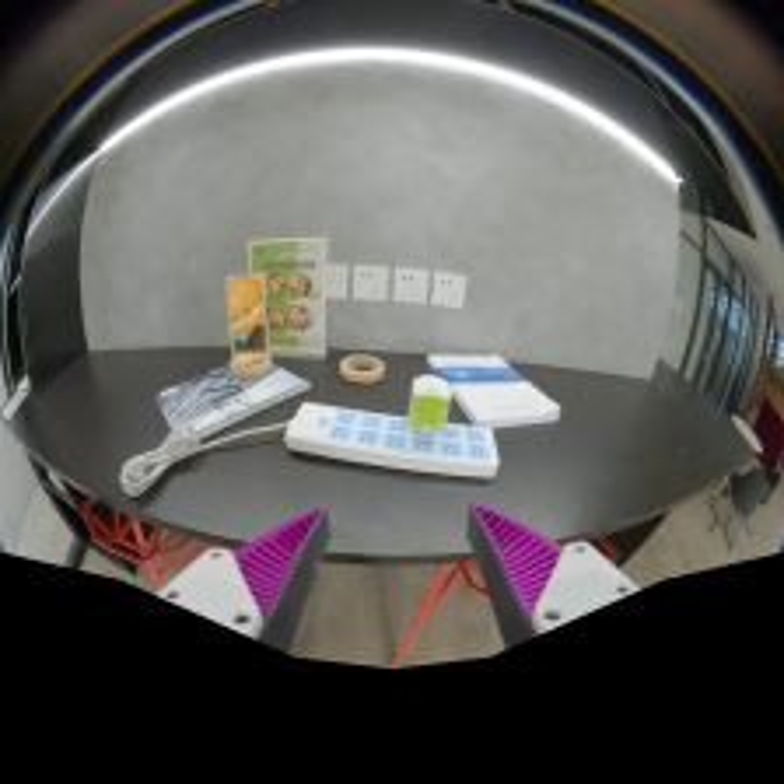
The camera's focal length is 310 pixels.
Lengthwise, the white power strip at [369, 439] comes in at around 0.322 m.
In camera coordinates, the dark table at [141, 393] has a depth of 0.550 m.
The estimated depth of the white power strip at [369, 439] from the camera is 0.454 m.
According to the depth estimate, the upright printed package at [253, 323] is 0.606 m from the camera.
